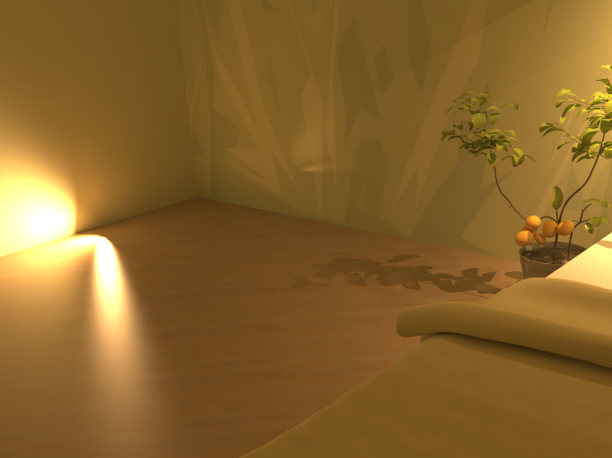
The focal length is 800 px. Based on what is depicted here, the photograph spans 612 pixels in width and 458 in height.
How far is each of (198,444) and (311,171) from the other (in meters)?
2.24

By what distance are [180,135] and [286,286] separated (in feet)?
5.69

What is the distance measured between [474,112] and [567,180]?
623 millimetres

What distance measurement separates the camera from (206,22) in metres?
4.56

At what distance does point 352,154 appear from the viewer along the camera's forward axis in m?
4.10

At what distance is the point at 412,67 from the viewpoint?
3.72m

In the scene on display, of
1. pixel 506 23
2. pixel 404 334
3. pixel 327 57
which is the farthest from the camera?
pixel 327 57

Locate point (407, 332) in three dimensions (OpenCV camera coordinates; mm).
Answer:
(257, 263, 2008)

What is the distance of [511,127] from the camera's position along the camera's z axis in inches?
136

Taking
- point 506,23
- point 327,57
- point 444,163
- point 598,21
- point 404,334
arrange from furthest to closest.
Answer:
point 327,57 → point 444,163 → point 506,23 → point 598,21 → point 404,334

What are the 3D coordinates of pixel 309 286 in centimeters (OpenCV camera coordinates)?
(2, 25, 346)

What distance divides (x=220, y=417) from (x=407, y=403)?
97cm

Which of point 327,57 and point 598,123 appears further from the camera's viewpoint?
point 327,57

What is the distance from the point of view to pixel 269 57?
4308 millimetres

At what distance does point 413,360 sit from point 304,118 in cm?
260

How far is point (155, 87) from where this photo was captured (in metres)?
4.66

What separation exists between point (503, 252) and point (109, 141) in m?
2.25

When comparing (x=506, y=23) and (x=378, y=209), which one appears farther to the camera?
(x=378, y=209)

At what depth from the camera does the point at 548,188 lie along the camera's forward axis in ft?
11.2

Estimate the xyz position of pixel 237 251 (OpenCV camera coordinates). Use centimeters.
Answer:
(-34, 11, 397)

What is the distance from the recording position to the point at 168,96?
4743 millimetres

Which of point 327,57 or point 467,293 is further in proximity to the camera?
point 327,57

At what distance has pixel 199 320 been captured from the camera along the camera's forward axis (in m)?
3.18
